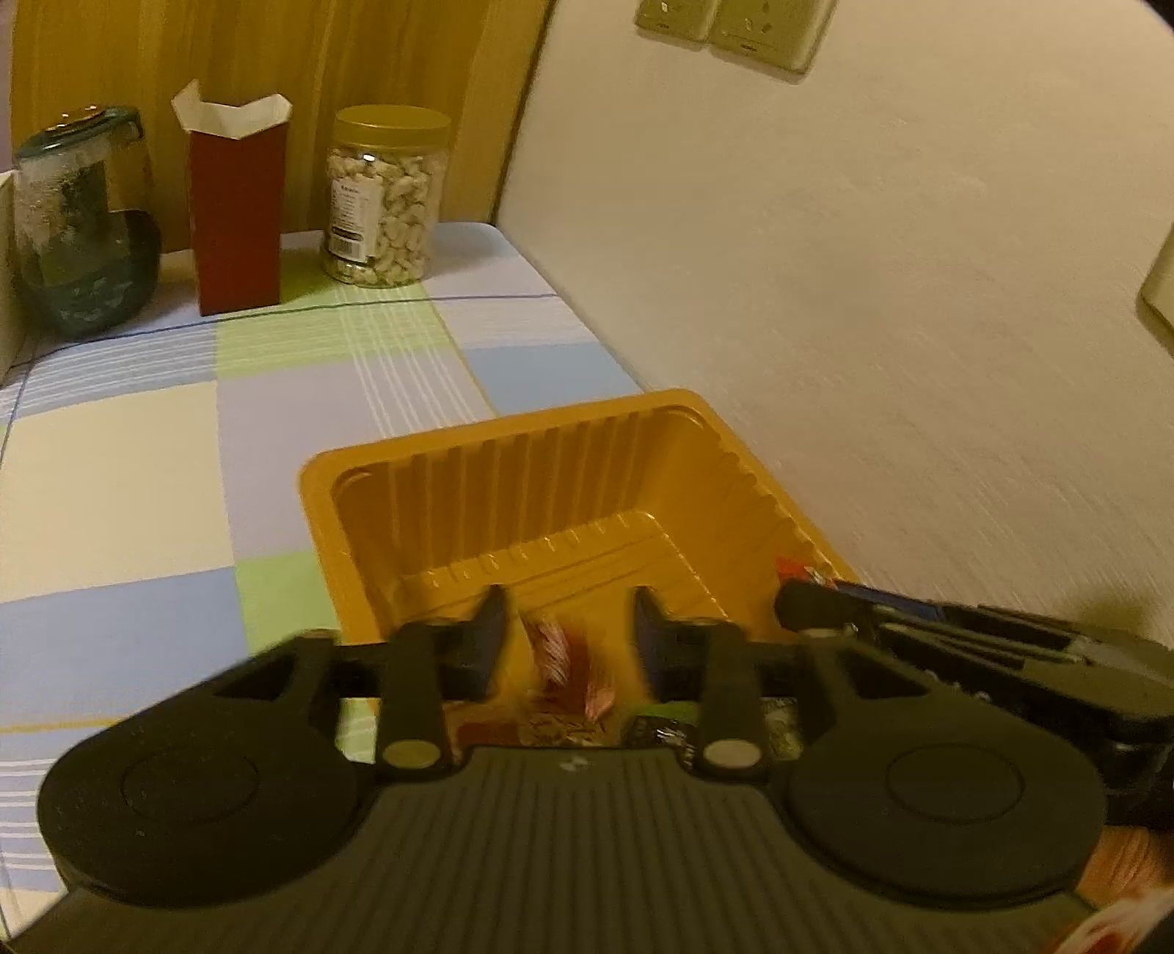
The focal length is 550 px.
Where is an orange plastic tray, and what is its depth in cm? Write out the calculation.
Position in the image: (580, 505)
Edge pixels: (553, 410), (598, 650)
Apparent size = √((598 - 553)² + (650 - 410)²) = 244 px
True size ≈ 11.5 cm
Depth = focal length · true size / apparent size = 550 · 11.5 / 244 = 25.9 cm
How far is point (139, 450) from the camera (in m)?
0.25
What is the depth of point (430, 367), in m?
0.36
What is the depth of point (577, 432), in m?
0.26
